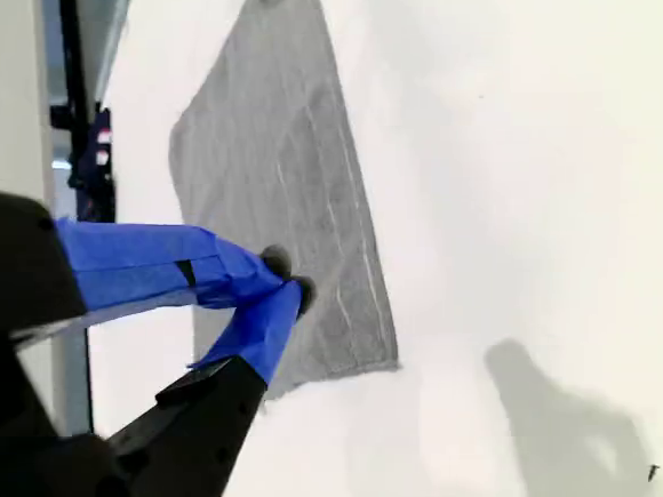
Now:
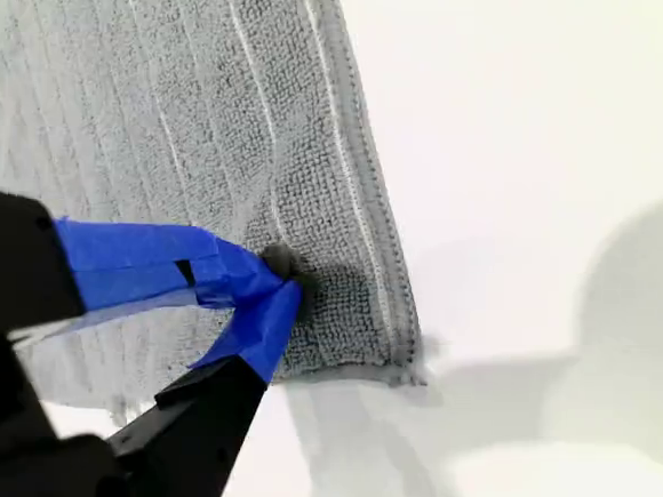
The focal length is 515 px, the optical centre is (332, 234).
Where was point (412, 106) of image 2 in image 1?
[398, 245]
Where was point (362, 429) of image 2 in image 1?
[374, 412]
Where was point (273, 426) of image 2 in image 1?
[330, 416]
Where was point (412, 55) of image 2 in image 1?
[398, 223]
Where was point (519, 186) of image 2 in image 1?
[437, 284]
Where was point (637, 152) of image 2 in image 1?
[474, 271]
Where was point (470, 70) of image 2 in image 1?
[419, 232]
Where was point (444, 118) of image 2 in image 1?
[410, 251]
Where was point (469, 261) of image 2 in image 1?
[420, 318]
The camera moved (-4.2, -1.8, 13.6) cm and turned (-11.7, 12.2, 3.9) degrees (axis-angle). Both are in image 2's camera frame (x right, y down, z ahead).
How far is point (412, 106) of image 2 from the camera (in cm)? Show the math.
Match in image 1: (398, 245)
Lens distortion: small
Without the rotation = (398, 245) rotated by (11.7, -12.2, -3.9) degrees = (285, 138)
Shift in x = 285 - 412 = -127 px
Pixels from centre = 285 - 332 = -47 px
Depth = (focal length * move right - pixels from centre * move ahead) / shift = (515 * (-4.2) - (-47) * 13.6) / (-127) = (-2163 - (-639.2)) / (-127) = -1523.8 / (-127) = 12.0 cm
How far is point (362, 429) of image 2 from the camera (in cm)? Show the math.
Match in image 1: (374, 412)
Lens distortion: small
Without the rotation = (374, 412) rotated by (11.7, -12.2, -3.9) degrees = (272, 301)
Shift in y = 301 - 429 = -128 px
Pixels from centre = 301 - 234 = 67 px
Depth = (focal length * move down - pixels from centre * move ahead) / shift = (515 * (-1.8) - 67 * 13.6) / (-128) = (-927 - 911.2) / (-128) = -1838.2 / (-128) = 14.4 cm
